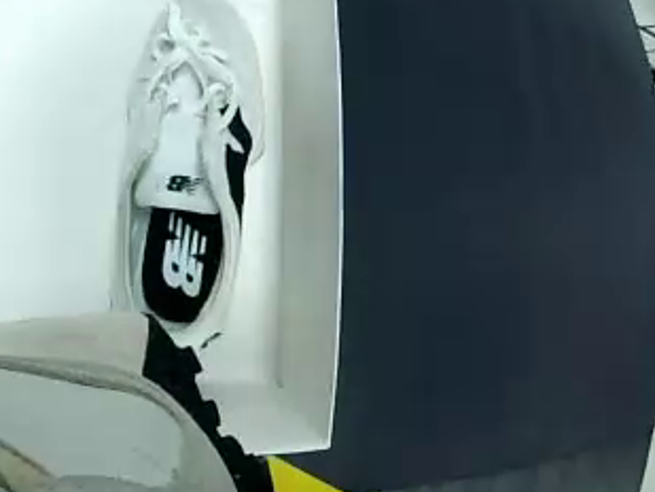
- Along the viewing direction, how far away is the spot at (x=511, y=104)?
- The spot at (x=511, y=104) sits about 18.9 in away.
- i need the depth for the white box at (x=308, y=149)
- Around 12.1 in.
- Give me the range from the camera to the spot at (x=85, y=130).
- The spot at (x=85, y=130) sits about 13.0 in away.
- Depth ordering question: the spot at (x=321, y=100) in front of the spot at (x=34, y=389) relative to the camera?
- no
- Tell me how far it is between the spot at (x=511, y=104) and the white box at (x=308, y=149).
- approx 12.1 in
